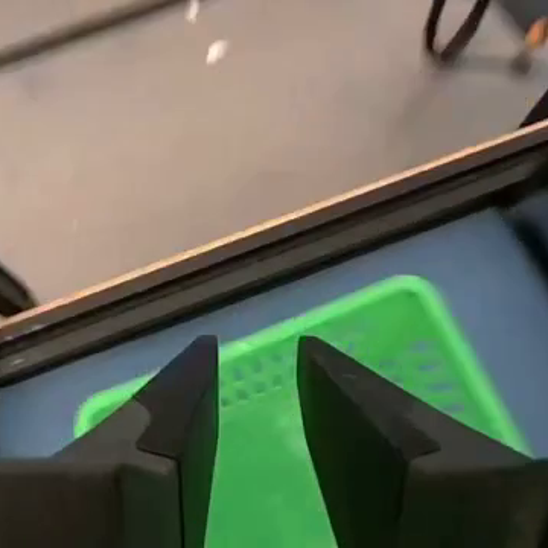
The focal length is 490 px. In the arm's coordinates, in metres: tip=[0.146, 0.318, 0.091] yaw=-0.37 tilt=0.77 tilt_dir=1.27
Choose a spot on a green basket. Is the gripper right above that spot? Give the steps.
Green basket: at (388, 324)
Where the gripper would land: (255, 423)
Error right in the image: about 0.048 m
Error up in the image: about 0.029 m
Image right, in the arm's axes = (cos(yaw), sin(yaw)) = (cos(-0.37), sin(-0.37)) = (0.932, -0.362)
Image up, in the arm's axes = (-sin(yaw), cos(yaw)) = (0.362, 0.932)
Move = error right * image right + error up * image up = 0.048 * (0.932, -0.362) + 0.029 * (0.362, 0.932) = (0.055, 0.010) m
Target = tip + move = (0.146, 0.318) + (0.055, 0.010) = (0.201, 0.328) m
Length of the move = sqrt(0.055^2 + 0.010^2) = 0.056 m
Lined up (within 0.02 m)? 0.056 >= 0.02, so no
